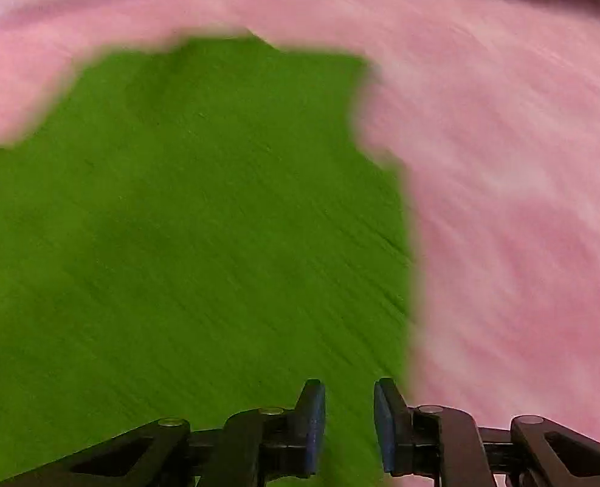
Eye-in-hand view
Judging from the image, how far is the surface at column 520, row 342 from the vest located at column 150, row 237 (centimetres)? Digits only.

20.6

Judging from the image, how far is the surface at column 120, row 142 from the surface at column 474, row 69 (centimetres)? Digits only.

31.0

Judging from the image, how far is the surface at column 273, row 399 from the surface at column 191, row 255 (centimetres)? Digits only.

9.2

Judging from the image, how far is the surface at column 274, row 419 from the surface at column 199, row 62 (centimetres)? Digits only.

35.9

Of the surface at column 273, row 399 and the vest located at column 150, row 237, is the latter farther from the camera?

Yes

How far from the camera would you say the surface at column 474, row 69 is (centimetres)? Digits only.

38.0

